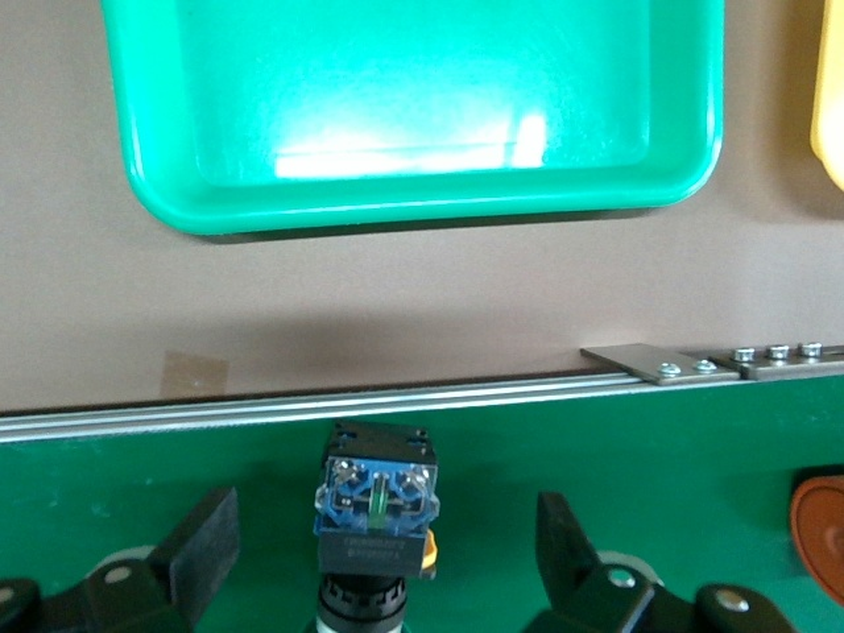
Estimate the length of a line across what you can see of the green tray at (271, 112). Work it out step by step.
Physical size ~ 25.3 cm
Edges: (119, 116), (720, 116)
Apparent size = 720 - 119 = 601 px
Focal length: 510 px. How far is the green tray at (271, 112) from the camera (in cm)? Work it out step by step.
Distance from the camera = focal length * physical size / apparent size = 510 * 25.3 / 601 = 21.5 cm
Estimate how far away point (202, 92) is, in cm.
22.5
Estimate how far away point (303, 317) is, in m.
0.241
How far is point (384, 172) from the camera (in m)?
0.235
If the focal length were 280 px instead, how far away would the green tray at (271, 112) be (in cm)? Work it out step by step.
Distance from the camera = focal length * physical size / apparent size = 280 * 25.3 / 601 = 11.8 cm
